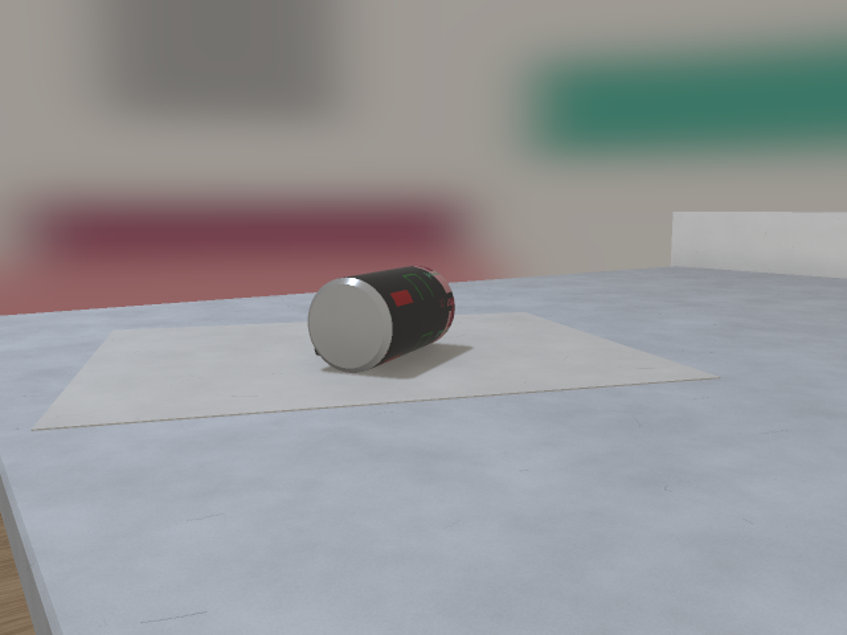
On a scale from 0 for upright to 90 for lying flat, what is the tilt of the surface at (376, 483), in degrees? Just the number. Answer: 90
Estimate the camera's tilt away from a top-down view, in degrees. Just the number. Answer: 82
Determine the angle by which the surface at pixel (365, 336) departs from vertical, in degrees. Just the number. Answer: 0
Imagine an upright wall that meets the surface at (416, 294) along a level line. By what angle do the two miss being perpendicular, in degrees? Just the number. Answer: 58
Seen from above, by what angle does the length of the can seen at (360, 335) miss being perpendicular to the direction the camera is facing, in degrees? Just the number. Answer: 66
